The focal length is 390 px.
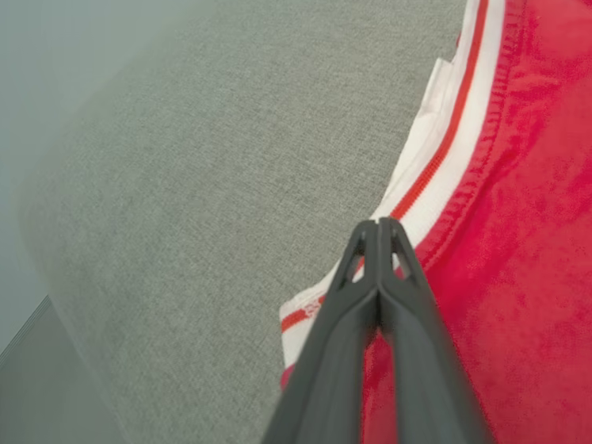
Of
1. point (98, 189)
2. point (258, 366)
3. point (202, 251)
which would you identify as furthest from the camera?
point (98, 189)

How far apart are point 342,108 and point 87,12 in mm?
703

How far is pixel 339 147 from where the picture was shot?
18.2cm

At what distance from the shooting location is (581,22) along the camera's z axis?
0.12 m

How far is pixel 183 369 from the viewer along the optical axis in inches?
6.97

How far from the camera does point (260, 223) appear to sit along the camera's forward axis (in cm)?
18.8

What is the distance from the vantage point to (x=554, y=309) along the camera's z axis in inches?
3.90

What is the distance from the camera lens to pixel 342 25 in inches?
9.36

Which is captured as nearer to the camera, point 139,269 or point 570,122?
point 570,122

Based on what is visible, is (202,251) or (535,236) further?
(202,251)

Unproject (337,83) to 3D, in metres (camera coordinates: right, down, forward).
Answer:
(0.022, -0.075, 0.208)

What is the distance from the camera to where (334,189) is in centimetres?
17.1

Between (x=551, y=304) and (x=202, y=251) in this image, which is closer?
(x=551, y=304)

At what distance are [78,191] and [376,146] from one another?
0.24 metres

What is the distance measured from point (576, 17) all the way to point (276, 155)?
0.14m

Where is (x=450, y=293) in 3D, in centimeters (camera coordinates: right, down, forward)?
(4.8, 2.2, 11.6)

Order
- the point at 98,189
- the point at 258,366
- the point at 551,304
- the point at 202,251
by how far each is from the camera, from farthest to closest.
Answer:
the point at 98,189 → the point at 202,251 → the point at 258,366 → the point at 551,304

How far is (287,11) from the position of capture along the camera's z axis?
291 millimetres

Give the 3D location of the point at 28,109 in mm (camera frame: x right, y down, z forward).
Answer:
(-432, -185, 693)

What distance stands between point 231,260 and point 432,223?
0.331 ft

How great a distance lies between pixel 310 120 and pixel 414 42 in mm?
69

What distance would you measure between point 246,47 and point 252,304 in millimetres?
203

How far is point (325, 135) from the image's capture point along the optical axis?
0.628 ft
